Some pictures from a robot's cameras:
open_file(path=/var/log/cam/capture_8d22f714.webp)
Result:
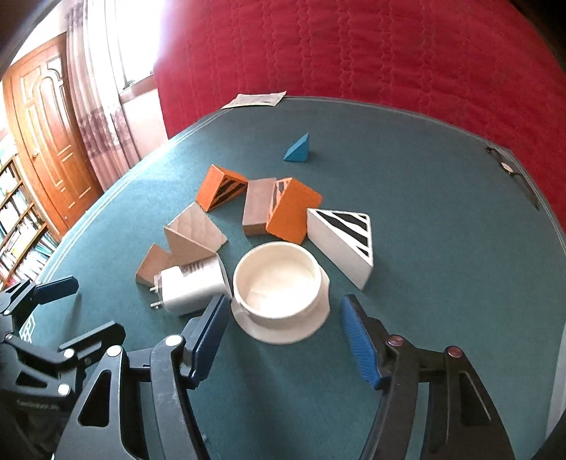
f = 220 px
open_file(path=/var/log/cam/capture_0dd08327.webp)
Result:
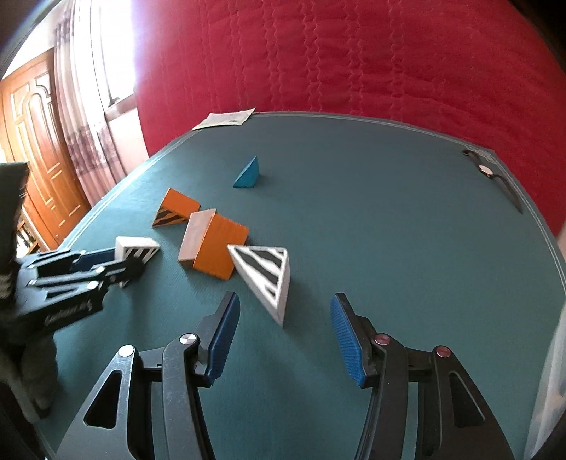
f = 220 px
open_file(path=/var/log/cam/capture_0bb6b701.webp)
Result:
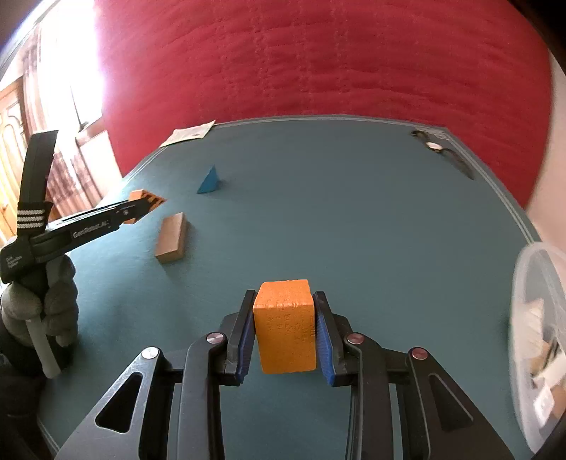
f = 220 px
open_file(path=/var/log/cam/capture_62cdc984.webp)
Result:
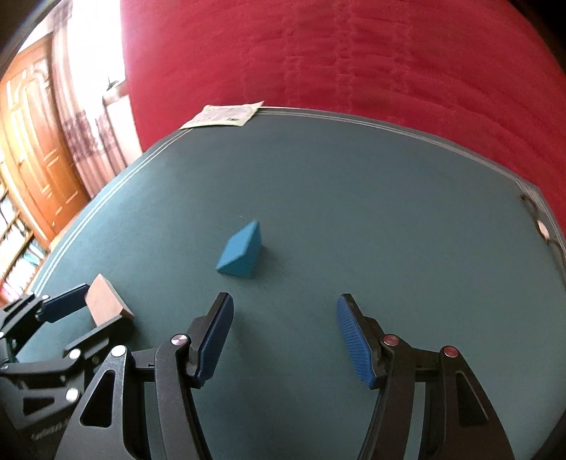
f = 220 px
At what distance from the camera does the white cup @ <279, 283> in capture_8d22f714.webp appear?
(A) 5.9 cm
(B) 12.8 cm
(B) 12.8 cm
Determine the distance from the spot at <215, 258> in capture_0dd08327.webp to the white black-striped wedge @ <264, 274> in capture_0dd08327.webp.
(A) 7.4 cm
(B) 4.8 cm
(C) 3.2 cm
(B) 4.8 cm
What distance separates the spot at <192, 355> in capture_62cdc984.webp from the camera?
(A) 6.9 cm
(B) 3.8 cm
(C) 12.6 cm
(A) 6.9 cm
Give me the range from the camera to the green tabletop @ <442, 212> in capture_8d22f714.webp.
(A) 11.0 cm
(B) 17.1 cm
(B) 17.1 cm
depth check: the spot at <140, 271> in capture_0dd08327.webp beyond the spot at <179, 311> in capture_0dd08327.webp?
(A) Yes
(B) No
(A) Yes
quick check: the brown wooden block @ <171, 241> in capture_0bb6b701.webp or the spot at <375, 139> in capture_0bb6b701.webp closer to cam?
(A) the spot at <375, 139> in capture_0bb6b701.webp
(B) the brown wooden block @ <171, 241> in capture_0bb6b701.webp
(B) the brown wooden block @ <171, 241> in capture_0bb6b701.webp
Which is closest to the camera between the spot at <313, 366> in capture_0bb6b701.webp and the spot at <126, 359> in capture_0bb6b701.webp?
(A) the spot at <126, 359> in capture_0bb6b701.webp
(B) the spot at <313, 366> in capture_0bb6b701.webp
(B) the spot at <313, 366> in capture_0bb6b701.webp
